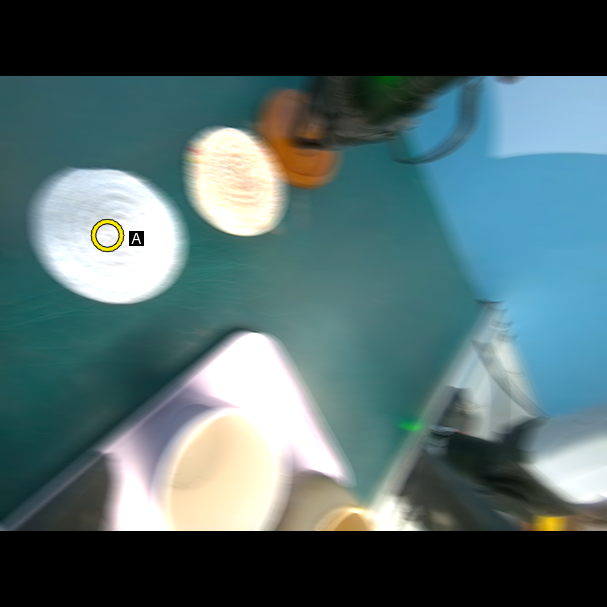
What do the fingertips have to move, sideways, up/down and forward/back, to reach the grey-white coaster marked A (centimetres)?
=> 12.3 cm left, 1.5 cm up, 17.4 cm forward
